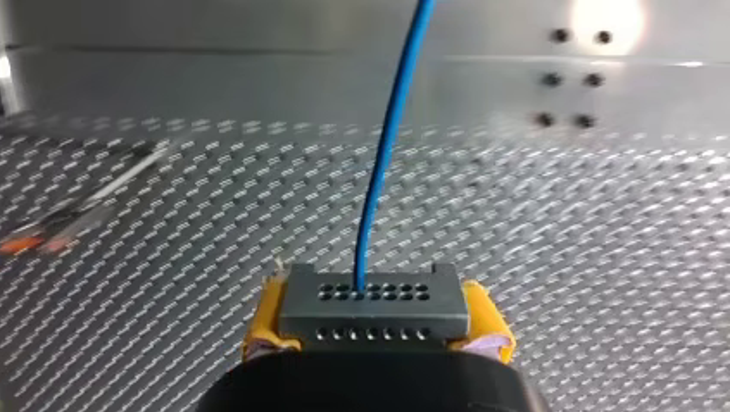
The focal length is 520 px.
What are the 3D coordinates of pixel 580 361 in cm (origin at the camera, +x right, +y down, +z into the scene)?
(20.2, 14.5, 48.4)

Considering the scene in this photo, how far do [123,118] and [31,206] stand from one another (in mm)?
121

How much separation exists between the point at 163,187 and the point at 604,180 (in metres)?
0.359

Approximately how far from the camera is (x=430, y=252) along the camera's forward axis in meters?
0.446

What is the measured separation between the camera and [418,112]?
40.1 centimetres

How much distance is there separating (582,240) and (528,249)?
4.4 cm

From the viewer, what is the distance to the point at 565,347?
0.478 m

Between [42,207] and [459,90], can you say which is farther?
[42,207]

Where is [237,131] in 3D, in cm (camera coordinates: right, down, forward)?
(-10.1, -5.9, 41.4)

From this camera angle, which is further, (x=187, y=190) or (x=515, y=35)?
(x=187, y=190)

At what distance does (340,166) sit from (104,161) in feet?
0.634

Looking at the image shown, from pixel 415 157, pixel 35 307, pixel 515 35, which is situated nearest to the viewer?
pixel 515 35

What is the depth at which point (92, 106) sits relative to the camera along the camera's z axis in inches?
16.19

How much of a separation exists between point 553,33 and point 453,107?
86 millimetres

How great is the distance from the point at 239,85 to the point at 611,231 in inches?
12.74

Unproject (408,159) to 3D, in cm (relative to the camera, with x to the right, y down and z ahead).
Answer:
(3.5, -3.7, 41.6)

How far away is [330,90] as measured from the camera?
0.398 meters

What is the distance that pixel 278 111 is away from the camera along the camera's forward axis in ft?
1.332

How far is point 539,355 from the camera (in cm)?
48.3

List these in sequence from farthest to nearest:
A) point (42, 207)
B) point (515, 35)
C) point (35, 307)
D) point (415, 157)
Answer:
point (35, 307) > point (42, 207) > point (415, 157) > point (515, 35)

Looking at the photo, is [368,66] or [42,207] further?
[42,207]

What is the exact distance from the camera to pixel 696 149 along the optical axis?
0.403 metres

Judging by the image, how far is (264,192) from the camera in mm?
433
